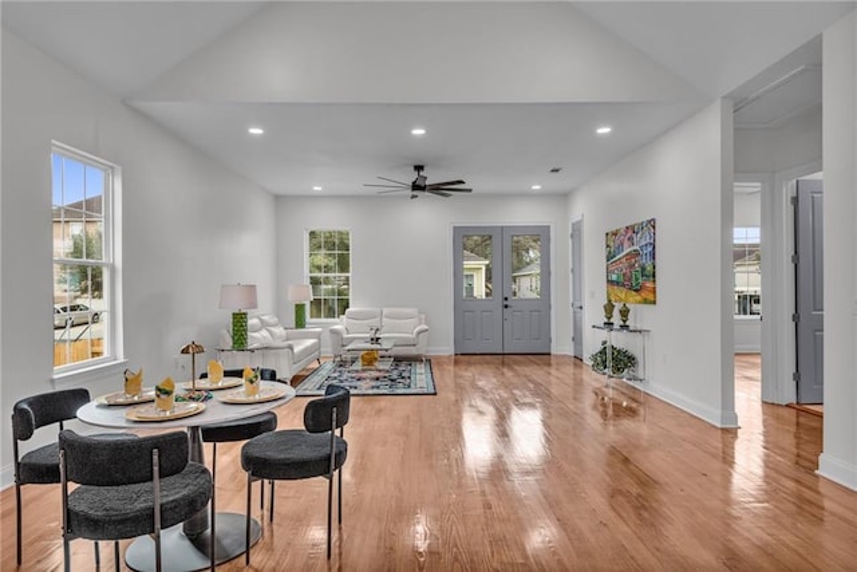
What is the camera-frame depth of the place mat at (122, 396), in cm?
248.4
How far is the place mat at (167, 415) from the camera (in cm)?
222.9
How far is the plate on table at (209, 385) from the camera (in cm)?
283.2
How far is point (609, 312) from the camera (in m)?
6.451
